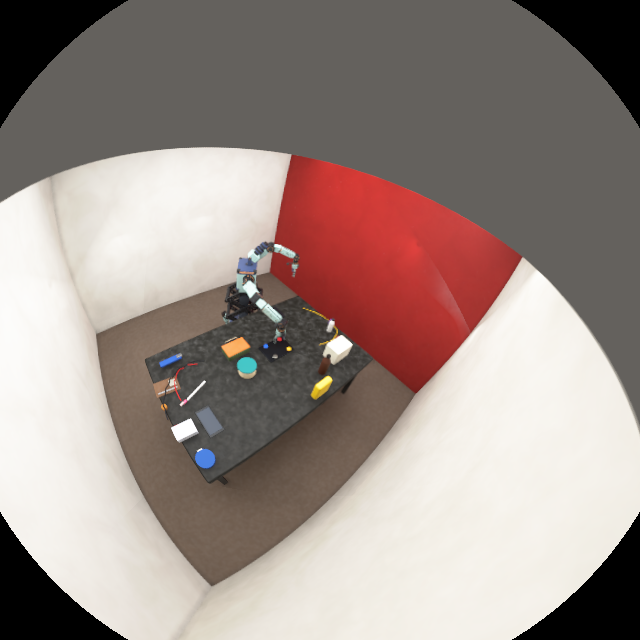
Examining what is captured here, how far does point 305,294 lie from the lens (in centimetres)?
384.1

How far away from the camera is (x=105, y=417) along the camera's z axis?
138.2 centimetres

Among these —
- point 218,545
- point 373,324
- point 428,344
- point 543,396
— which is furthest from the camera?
point 373,324

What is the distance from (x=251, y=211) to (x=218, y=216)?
572 mm

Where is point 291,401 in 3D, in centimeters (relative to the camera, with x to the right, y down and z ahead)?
(-22.6, 64.5, 169.3)

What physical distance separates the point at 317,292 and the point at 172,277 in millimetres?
2311

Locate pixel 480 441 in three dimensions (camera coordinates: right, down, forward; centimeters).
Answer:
(53.7, 40.6, 54.0)

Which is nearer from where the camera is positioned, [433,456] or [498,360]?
[433,456]

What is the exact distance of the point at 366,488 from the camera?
1184 millimetres

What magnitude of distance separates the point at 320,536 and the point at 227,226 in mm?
3721

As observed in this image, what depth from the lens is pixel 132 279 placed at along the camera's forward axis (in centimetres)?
229.7

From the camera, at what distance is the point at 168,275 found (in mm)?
2742

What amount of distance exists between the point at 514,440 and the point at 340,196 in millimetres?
3023

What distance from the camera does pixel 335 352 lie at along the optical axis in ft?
6.55

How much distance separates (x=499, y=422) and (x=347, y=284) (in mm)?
2768

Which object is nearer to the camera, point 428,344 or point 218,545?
point 218,545

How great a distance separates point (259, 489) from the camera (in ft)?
5.33

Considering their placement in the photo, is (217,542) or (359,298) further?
(359,298)

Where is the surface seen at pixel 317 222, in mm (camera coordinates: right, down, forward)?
(-37, -1433, 3095)

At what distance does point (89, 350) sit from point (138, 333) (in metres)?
0.83

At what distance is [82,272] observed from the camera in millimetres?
1616

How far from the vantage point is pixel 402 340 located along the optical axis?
282.6cm

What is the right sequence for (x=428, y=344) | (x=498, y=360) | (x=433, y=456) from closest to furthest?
(x=433, y=456), (x=498, y=360), (x=428, y=344)
